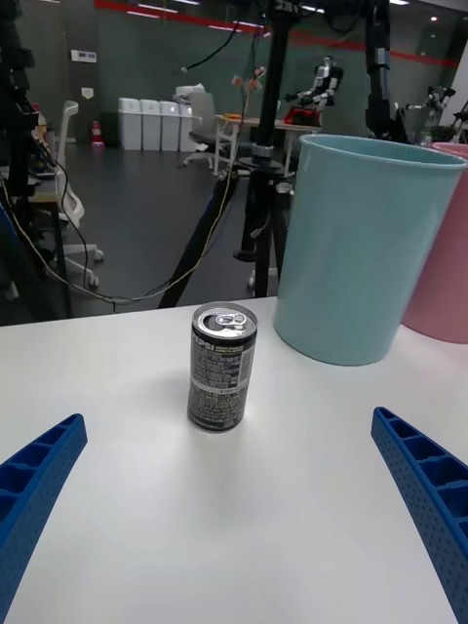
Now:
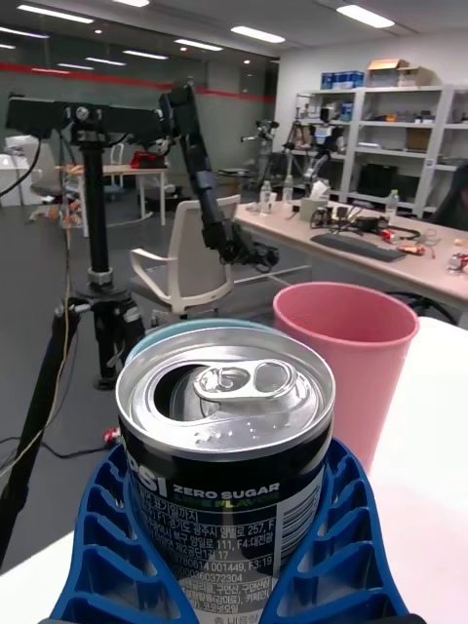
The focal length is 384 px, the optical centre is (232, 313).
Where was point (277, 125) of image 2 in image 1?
[452, 93]
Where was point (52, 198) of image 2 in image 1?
[205, 146]
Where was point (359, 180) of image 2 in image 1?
out of view
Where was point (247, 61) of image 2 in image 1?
[434, 18]
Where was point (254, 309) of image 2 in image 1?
hidden
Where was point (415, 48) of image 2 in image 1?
out of view
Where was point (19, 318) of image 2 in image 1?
[162, 240]
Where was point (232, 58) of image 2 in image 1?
[418, 13]
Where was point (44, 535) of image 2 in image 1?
hidden
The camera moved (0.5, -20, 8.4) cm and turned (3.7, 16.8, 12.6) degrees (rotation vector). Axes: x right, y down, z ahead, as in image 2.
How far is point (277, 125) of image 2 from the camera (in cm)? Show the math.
In image 1: (452, 93)
Lens distortion: small
With the camera's turn undone = (452, 93) rotated by (-3.7, -16.8, -12.6) degrees = (275, 118)
Shift in y = 118 - 125 = -7 px, too small to triangulate
Estimated depth ≈ 727.9 cm
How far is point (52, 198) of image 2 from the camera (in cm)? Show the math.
In image 1: (205, 146)
Lens distortion: small
With the camera's turn undone = (205, 146) rotated by (-3.7, -16.8, -12.6) degrees = (53, 186)
Shift in y = 186 - 198 = -12 px
Pixels from centre = 186 - 313 = -127 px
Depth = (focal length * move down - pixels from centre * move ahead) / shift = (384 * (-20) - (-127) * 8.4) / (-12) = (-7680 - (-1066.8)) / (-12) = -6613.2 / (-12) = 551.1 cm
